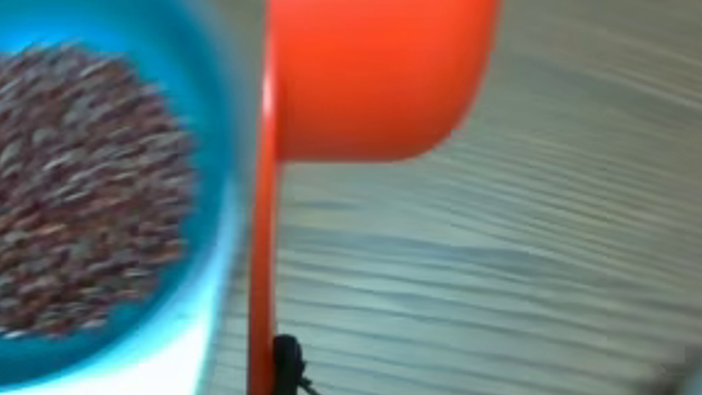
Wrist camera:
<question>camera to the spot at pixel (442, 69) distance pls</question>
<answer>10.2 cm</answer>
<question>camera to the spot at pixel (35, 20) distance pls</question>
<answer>31.5 cm</answer>
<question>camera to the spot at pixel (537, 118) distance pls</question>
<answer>38.6 cm</answer>
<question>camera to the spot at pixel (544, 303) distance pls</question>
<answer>36.5 cm</answer>
